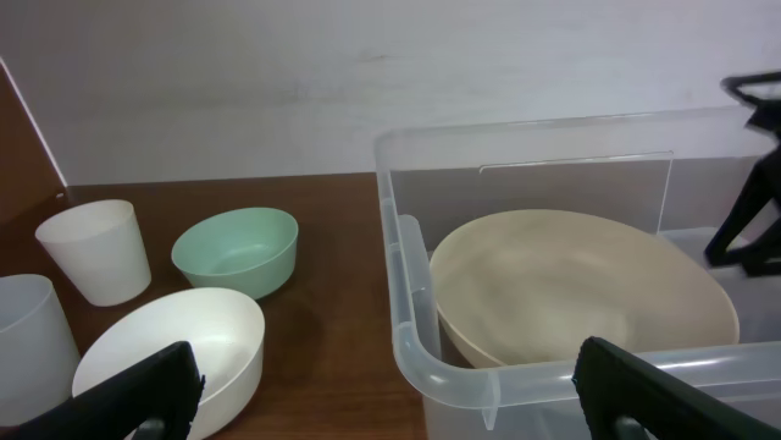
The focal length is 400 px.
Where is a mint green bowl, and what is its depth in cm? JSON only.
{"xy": [234, 252], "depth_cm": 43.1}
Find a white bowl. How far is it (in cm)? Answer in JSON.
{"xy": [210, 317], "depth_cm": 31.5}
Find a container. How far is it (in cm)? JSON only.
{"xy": [643, 170], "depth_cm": 38.6}
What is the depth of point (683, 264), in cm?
29.7
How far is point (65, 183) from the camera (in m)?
0.649
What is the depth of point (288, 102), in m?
0.582
